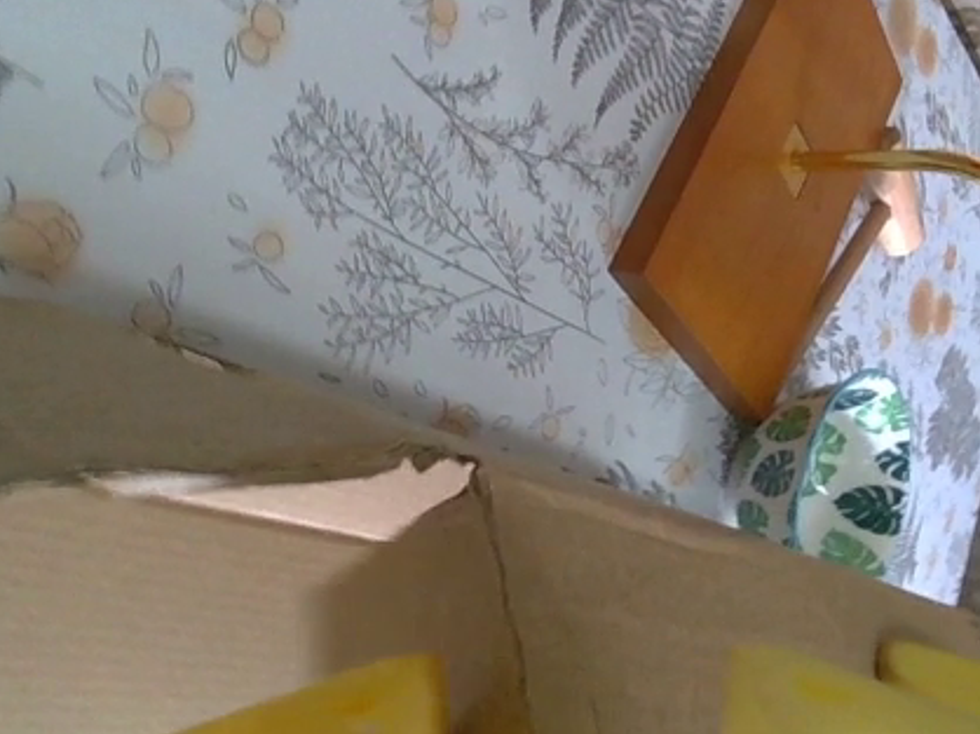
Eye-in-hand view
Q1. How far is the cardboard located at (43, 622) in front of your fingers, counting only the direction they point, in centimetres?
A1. 10.2 centimetres.

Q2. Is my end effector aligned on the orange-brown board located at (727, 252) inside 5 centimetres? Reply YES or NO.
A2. NO.

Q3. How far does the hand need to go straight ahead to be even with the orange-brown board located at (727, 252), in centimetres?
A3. 29.8 centimetres.

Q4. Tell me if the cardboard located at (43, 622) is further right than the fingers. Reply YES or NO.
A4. NO.

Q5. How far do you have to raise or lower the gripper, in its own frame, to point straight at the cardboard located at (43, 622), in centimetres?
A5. 8.3 centimetres down.

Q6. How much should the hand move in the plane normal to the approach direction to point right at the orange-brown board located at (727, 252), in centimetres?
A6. 6.3 centimetres right and 5.5 centimetres down.

